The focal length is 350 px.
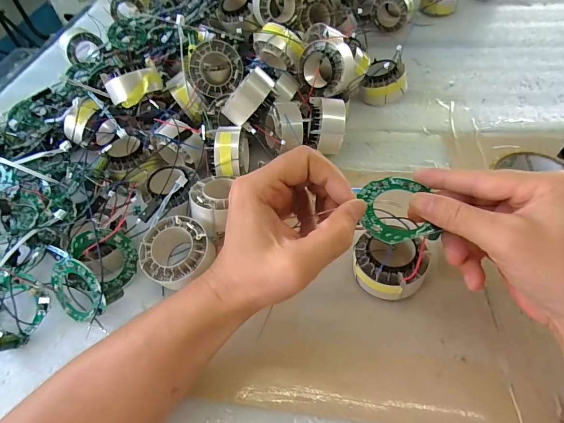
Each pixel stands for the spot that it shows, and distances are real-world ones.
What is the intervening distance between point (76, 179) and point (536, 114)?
0.59m

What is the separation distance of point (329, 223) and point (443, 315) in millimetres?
175

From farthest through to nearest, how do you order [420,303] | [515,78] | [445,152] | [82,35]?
1. [82,35]
2. [515,78]
3. [445,152]
4. [420,303]

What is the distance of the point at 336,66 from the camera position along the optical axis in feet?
1.41

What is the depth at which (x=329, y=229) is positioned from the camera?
0.21 m

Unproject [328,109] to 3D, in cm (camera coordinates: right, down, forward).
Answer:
(5.3, -11.6, 40.5)

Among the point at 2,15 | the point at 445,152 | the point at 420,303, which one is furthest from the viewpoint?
the point at 2,15

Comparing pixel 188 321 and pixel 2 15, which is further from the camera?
pixel 2 15

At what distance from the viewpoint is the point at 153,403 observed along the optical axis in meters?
0.24

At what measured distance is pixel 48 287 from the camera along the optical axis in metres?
0.34

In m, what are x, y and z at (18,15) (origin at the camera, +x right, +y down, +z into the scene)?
(-1.603, -1.194, 2.157)

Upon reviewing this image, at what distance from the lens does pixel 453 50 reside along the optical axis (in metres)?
0.59

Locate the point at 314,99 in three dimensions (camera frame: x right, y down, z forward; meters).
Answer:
(0.039, -0.136, 0.431)

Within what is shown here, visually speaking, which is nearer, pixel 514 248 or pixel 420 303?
pixel 514 248

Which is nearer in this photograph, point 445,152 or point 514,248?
point 514,248

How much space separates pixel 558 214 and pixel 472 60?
1.504 feet

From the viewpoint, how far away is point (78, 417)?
22.1 centimetres

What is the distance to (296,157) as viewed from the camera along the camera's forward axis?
8.98 inches

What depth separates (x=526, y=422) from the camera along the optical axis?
0.870 feet

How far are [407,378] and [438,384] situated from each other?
0.94 inches

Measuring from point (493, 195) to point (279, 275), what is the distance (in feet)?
0.53

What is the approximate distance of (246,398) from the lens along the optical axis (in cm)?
28.8

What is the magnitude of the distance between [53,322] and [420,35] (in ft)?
2.24
